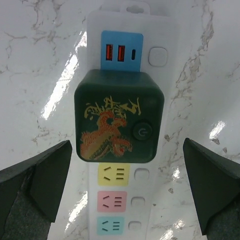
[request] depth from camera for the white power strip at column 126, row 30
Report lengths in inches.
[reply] 6.2 inches.
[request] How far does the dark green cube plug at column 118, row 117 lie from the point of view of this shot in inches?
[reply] 4.9 inches.
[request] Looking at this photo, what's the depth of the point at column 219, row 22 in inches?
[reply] 7.2 inches.
